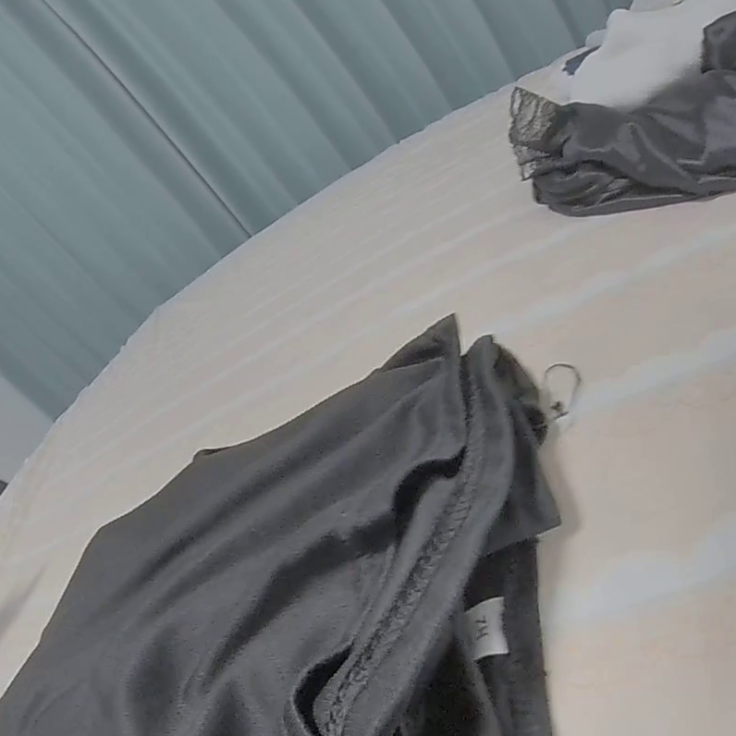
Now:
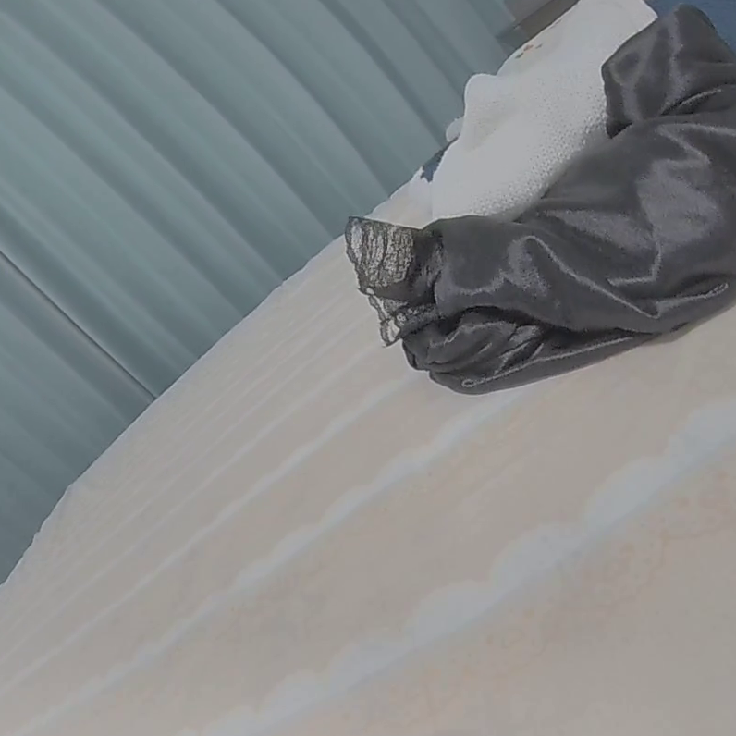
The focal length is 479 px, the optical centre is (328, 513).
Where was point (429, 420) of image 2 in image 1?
[536, 231]
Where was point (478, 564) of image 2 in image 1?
[572, 288]
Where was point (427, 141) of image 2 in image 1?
[562, 34]
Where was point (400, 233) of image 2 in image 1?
[547, 105]
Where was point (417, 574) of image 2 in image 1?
[534, 295]
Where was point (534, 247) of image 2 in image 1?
[635, 130]
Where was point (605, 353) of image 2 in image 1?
[665, 202]
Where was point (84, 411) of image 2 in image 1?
[179, 243]
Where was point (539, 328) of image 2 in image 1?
[628, 181]
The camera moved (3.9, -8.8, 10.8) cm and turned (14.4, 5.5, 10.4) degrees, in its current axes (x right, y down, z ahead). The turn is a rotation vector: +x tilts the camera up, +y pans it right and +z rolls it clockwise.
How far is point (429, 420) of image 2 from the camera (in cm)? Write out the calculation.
In image 1: (536, 231)
Lens distortion: too large to triangulate
Estimated depth ≈ 20.4 cm
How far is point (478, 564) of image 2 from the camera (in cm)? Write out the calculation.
In image 1: (572, 288)
Lens distortion: too large to triangulate
Estimated depth ≈ 13.4 cm
